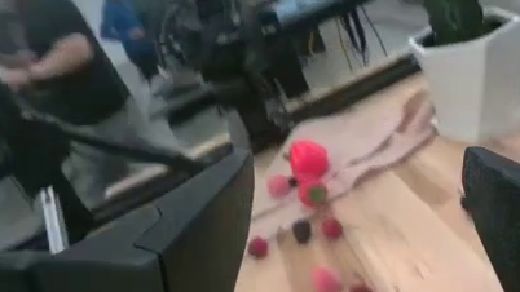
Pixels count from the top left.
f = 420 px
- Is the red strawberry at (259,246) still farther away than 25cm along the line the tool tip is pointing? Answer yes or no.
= Yes.
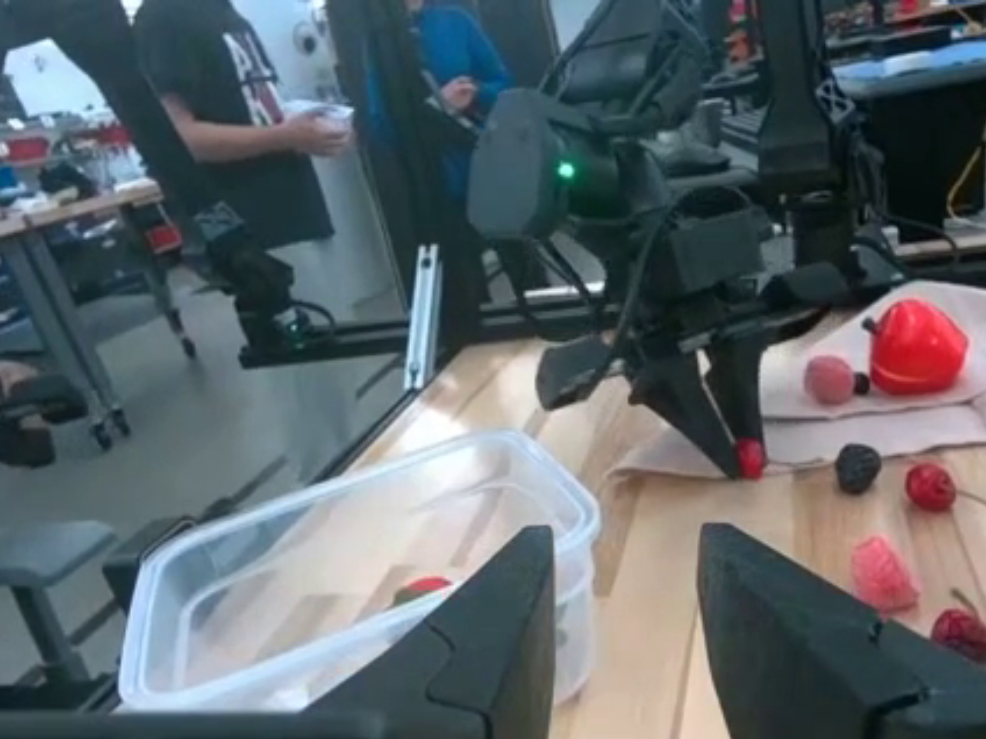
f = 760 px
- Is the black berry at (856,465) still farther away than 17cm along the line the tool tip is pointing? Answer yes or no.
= Yes.
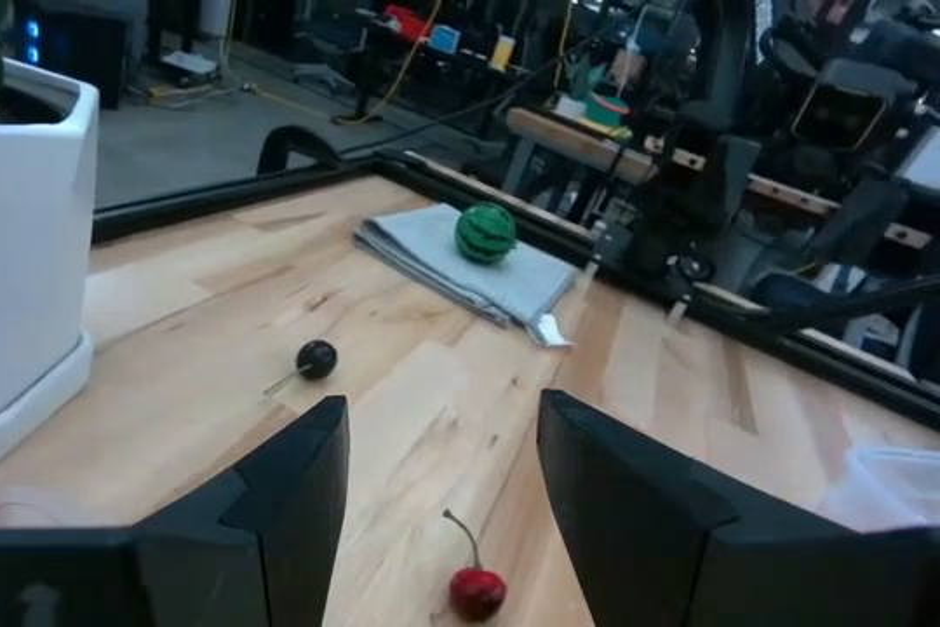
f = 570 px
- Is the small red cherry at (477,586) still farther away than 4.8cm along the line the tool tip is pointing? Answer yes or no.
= Yes.
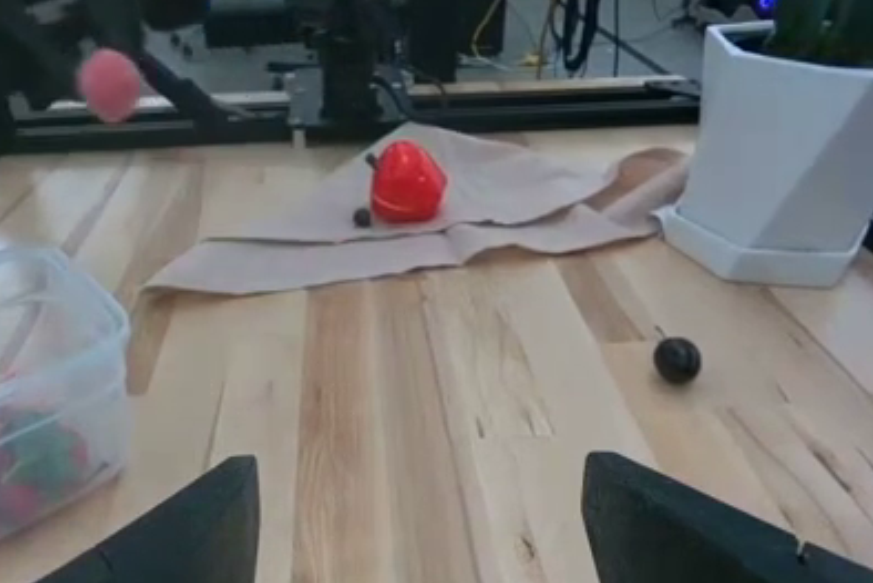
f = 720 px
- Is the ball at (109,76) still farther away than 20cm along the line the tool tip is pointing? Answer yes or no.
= Yes.
